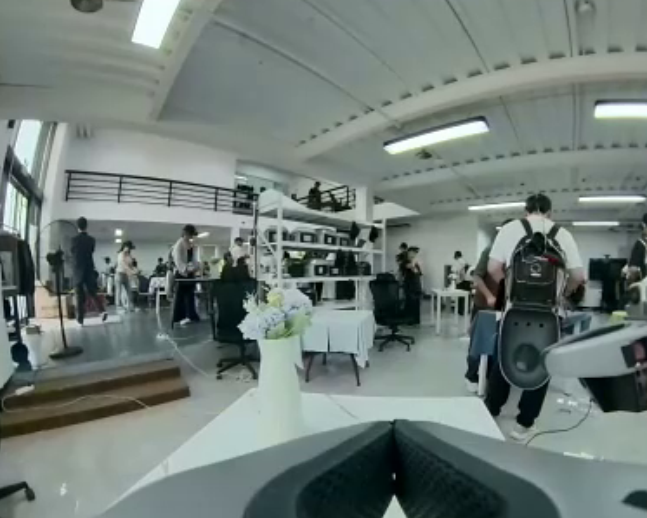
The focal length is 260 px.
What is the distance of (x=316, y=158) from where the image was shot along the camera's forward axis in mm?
4073

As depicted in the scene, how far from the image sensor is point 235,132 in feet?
10.523

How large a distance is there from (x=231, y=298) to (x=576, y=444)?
3.410 m

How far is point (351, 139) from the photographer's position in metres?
3.180

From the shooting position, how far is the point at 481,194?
4.545 metres

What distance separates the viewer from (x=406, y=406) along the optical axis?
1.989 ft

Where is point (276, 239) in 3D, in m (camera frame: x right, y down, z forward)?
(-0.536, -0.220, 3.073)

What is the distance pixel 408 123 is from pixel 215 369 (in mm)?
3620

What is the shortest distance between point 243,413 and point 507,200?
18.086 ft

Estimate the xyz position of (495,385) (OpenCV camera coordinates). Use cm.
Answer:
(116.0, 87.0, 139.7)

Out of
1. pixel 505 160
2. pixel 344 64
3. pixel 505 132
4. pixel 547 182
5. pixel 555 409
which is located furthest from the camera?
pixel 547 182

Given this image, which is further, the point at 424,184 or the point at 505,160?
the point at 424,184

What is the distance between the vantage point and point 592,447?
0.812 m

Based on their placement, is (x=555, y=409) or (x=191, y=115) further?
(x=191, y=115)

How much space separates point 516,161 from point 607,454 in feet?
12.971

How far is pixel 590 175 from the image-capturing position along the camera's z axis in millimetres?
3006

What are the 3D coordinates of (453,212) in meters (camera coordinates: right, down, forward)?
(2.579, -1.024, 4.855)

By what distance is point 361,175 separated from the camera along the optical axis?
4729 millimetres

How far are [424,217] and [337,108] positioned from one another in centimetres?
316.8

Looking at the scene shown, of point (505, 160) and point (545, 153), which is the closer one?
point (545, 153)

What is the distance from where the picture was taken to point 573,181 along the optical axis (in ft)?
11.132

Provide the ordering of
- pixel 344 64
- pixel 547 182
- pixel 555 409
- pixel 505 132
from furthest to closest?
1. pixel 547 182
2. pixel 505 132
3. pixel 344 64
4. pixel 555 409

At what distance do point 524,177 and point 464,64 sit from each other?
10.112 feet
